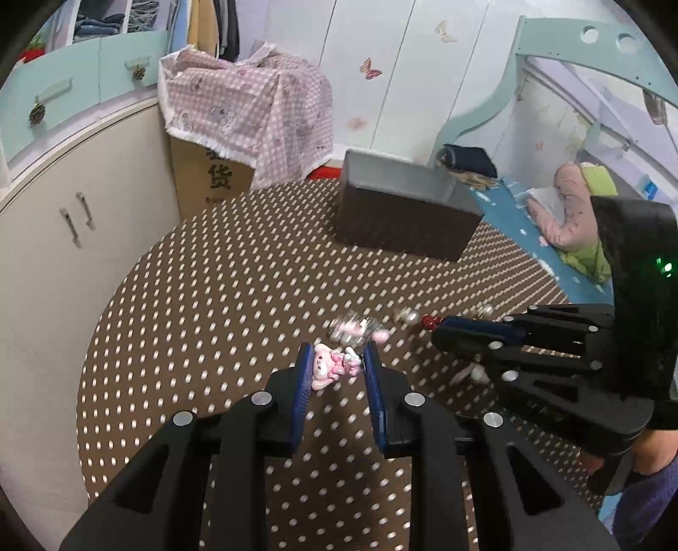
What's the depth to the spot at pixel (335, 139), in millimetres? Approximately 1436 millimetres.
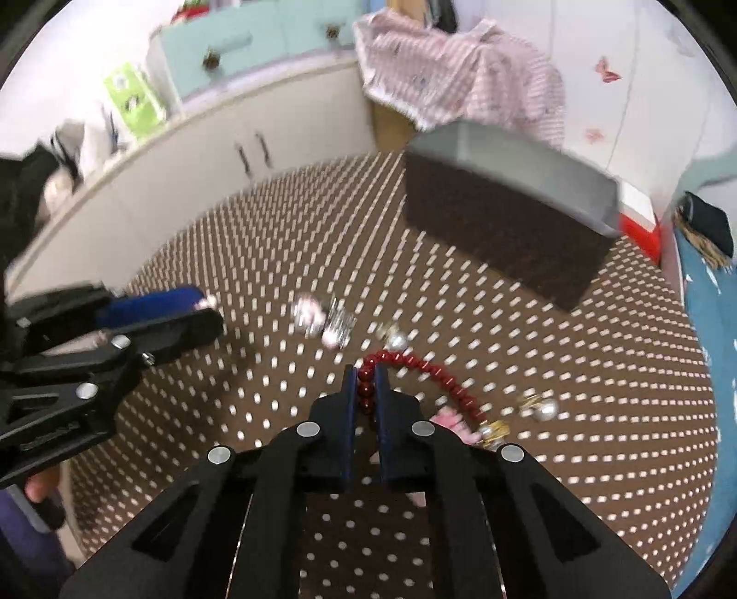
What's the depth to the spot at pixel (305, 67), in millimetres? Approximately 666 millimetres.
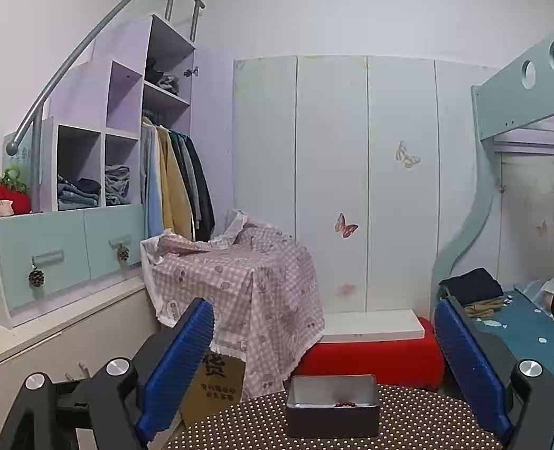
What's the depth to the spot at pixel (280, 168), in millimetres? Approximately 1839 millimetres.
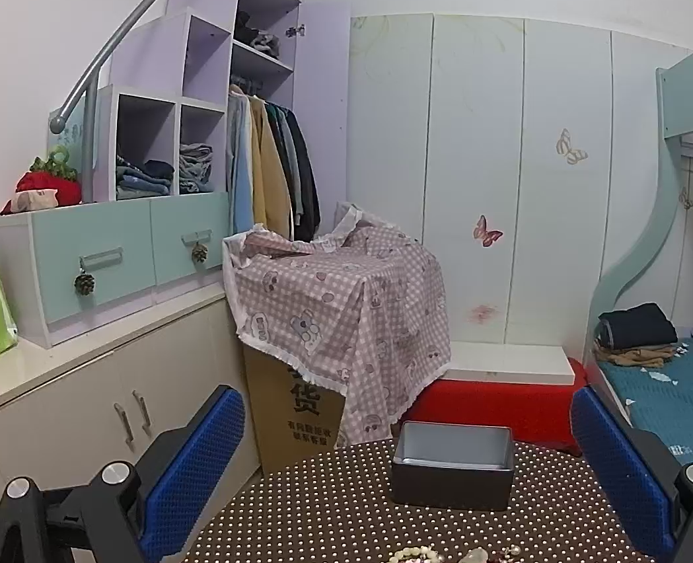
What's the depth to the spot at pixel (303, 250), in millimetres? Approximately 1448 millimetres.
